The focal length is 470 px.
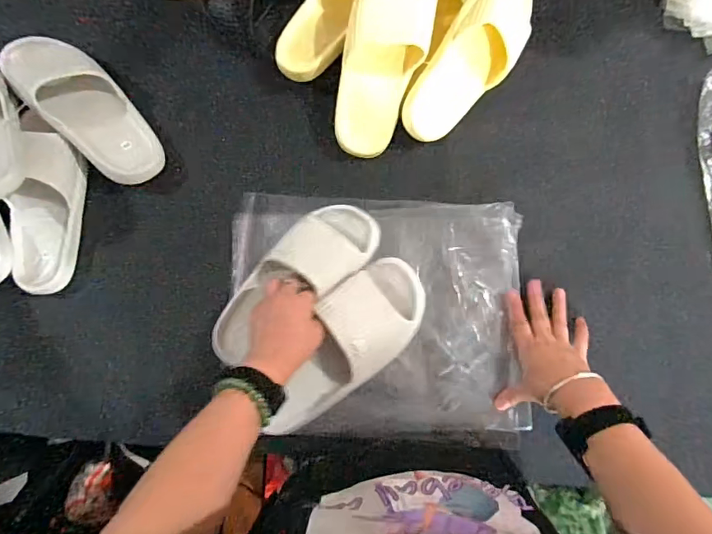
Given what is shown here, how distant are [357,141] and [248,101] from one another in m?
0.168

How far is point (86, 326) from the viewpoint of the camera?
0.711 meters

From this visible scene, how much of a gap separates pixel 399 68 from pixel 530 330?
0.380 metres

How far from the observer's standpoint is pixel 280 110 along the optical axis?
0.668 m

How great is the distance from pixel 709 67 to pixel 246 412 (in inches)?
28.80

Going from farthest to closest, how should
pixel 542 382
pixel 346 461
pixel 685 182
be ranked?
pixel 685 182
pixel 346 461
pixel 542 382

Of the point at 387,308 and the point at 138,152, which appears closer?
the point at 387,308

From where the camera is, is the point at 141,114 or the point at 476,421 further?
the point at 141,114

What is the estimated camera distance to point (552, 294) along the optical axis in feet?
2.042

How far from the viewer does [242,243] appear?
66.3 cm

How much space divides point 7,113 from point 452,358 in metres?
0.697

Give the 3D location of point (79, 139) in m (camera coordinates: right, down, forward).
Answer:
(-0.390, -0.179, 0.654)

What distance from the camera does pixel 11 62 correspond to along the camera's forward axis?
2.171 ft

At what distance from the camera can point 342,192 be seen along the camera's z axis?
26.89 inches

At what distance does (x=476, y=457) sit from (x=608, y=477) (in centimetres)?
19.3

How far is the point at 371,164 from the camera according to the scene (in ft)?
2.250

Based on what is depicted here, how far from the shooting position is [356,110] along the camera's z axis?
25.31 inches

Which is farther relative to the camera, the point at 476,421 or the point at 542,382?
the point at 476,421

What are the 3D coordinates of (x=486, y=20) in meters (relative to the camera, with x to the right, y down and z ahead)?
(0.167, -0.318, 0.611)

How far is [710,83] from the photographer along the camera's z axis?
628 mm

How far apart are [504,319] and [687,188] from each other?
30.4 cm

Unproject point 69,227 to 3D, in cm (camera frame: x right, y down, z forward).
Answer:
(-41.4, -5.7, 67.1)

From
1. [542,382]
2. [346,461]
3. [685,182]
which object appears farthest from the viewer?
[685,182]
